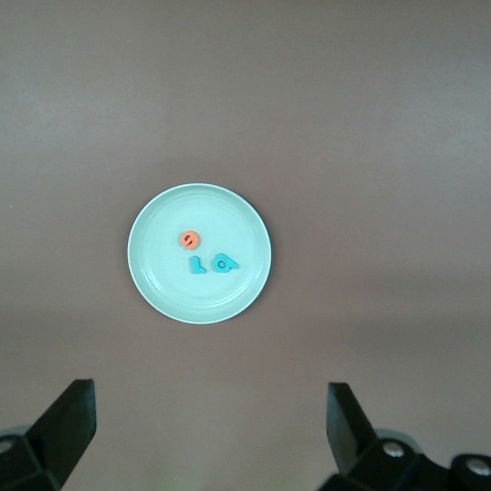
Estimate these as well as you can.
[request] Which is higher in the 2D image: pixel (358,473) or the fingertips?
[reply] the fingertips
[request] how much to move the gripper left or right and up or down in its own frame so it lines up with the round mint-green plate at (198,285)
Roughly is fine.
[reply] left 5 cm, down 4 cm
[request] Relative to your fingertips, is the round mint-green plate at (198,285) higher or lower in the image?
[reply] higher
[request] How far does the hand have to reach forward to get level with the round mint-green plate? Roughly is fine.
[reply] 41 cm
